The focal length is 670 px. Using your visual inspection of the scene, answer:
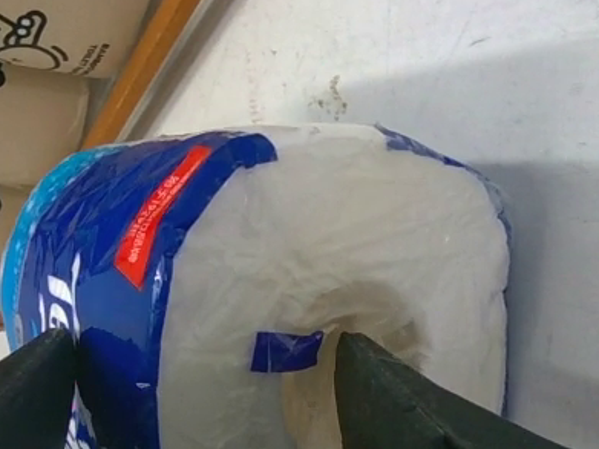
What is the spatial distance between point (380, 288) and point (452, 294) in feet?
0.070

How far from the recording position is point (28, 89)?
0.363 meters

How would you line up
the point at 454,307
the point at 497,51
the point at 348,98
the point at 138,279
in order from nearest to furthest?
the point at 138,279, the point at 454,307, the point at 497,51, the point at 348,98

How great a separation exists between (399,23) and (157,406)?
0.149 m

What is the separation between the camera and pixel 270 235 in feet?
0.412

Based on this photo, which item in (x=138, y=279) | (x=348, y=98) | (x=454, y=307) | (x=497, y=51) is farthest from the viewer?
(x=348, y=98)

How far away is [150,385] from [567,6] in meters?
0.134

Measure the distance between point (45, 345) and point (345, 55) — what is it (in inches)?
6.07

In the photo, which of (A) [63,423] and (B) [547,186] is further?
(B) [547,186]

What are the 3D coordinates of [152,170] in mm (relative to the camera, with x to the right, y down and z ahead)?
(-32, -11, 140)

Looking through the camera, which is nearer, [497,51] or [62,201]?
[62,201]

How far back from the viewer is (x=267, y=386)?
0.129 m

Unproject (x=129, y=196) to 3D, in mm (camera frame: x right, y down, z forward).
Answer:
(-36, -6, 137)

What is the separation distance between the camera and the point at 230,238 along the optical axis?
0.398ft

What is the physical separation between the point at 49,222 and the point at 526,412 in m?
0.128

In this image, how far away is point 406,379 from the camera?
110 millimetres

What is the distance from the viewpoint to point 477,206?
15.6 centimetres

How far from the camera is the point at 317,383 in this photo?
138mm

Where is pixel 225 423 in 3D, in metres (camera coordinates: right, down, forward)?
(-0.014, 0.038, 0.125)

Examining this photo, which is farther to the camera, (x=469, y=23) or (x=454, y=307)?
(x=469, y=23)

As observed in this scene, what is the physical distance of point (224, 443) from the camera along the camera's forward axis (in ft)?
0.411

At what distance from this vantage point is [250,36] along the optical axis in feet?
0.940

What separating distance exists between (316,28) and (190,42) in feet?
0.329
